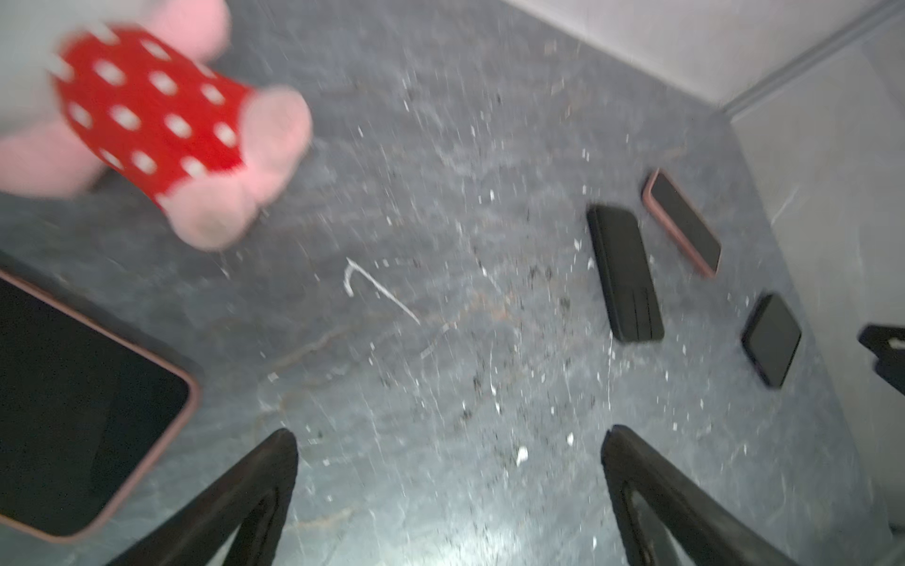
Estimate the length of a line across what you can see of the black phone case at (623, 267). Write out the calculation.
Actual span ≈ 14.9 cm
Opposite edges: (609, 206), (640, 341)
Apparent span = √((640 − 609)² + (341 − 206)²) = 139 px
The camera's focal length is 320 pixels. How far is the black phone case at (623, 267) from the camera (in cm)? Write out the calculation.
Depth = focal length × actual span ÷ apparent span = 320 × 14.9 ÷ 139 = 34.3 cm
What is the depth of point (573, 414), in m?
0.281
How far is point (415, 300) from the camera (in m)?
0.250
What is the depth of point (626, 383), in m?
0.319
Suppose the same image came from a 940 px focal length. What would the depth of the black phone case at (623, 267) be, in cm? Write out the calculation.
Depth = focal length × actual span ÷ apparent span = 940 × 14.9 ÷ 139 = 100.8 cm
